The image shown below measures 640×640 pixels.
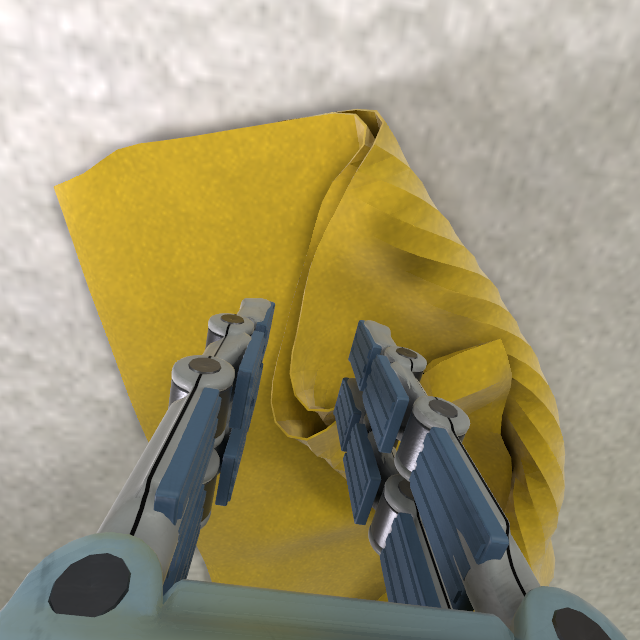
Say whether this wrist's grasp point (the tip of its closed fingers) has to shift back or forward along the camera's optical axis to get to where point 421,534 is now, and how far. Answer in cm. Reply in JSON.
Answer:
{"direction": "back", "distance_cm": 5.0}

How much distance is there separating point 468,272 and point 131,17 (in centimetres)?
20.0

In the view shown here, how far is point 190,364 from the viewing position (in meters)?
0.091

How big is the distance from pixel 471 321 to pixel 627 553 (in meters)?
0.287

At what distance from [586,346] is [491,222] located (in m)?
0.114

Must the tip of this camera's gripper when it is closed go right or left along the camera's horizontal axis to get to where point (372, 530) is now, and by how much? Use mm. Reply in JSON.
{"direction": "right", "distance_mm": 21}

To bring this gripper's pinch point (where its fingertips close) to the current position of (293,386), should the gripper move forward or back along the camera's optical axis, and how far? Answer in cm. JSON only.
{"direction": "forward", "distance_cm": 6.6}

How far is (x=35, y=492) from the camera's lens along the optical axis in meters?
0.264

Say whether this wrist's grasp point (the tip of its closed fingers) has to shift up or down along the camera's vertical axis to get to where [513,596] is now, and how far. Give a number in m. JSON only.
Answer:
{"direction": "down", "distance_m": 0.019}

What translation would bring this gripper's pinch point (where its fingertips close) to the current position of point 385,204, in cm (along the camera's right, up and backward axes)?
(3.5, 7.7, -2.3)

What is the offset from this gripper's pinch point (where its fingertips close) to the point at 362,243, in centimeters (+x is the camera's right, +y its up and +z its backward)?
(2.6, 6.2, -3.8)

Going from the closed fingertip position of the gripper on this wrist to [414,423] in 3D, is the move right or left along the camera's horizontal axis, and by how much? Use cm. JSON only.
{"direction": "right", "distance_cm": 3.0}

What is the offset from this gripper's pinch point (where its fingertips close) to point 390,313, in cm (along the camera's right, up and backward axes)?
(4.6, 2.8, -7.1)

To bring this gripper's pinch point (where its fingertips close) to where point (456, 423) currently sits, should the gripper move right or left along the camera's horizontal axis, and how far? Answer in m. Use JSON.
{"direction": "right", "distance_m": 0.040}

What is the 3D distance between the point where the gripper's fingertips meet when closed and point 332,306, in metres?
0.076

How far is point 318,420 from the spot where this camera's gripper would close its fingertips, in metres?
0.103

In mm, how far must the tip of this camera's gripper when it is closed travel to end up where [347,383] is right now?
25

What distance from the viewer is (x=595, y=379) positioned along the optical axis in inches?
10.37

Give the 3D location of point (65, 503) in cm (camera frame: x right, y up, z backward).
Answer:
(-18.1, -13.1, -26.9)

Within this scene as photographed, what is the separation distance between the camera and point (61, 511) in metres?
0.270
